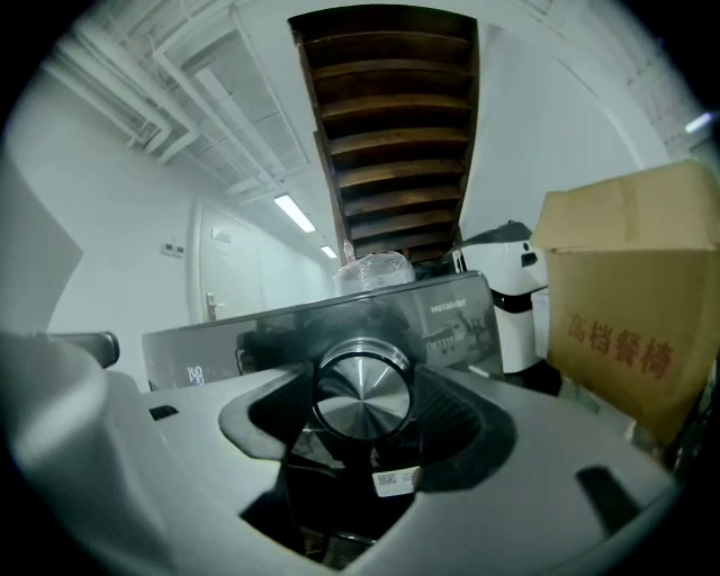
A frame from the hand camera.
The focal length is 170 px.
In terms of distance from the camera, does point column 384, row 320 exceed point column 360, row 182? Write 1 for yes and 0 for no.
0

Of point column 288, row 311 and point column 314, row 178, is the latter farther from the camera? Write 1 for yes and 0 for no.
1

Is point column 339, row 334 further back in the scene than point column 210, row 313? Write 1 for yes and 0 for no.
0

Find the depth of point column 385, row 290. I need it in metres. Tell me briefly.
Close to 0.109 m.

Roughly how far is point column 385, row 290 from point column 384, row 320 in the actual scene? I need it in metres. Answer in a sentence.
It's about 0.019 m.

